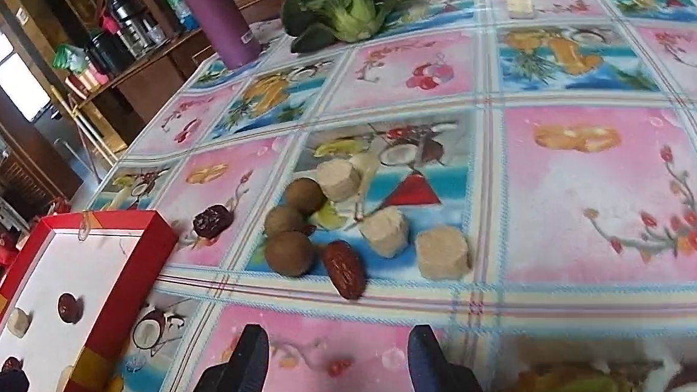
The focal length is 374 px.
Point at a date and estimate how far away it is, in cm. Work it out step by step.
Pixel: (344, 268)
Endpoints: (332, 242), (360, 298)
Apparent size = √((360 − 332)² + (298 − 242)²) = 63 px
Physical size ≈ 3.0 cm
Depth = focal length × physical size / apparent size = 374 × 3.0 / 63 = 17.8 cm
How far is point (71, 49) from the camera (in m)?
1.388
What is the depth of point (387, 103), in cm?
26.8
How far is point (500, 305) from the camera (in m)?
0.142
